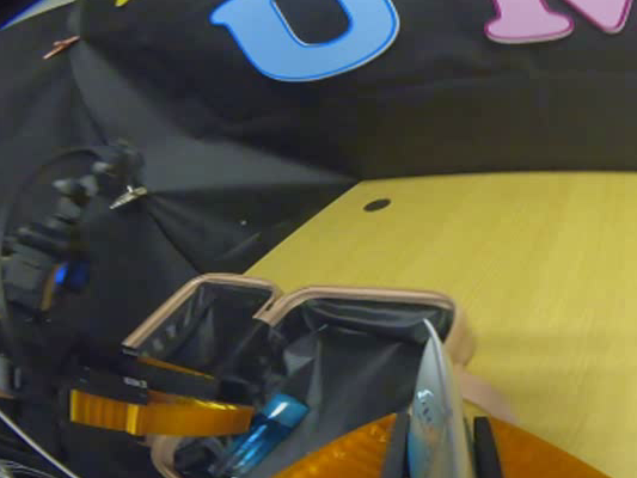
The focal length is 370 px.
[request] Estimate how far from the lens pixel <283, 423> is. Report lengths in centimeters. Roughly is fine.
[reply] about 32 centimeters
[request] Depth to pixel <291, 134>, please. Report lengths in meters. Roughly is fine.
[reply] about 0.74 meters
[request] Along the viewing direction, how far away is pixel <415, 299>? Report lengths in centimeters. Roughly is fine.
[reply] about 32 centimeters
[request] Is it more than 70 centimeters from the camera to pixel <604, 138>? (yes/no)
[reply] no
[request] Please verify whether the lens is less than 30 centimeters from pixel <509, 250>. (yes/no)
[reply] no
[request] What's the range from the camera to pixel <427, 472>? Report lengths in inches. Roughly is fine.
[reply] about 3 inches
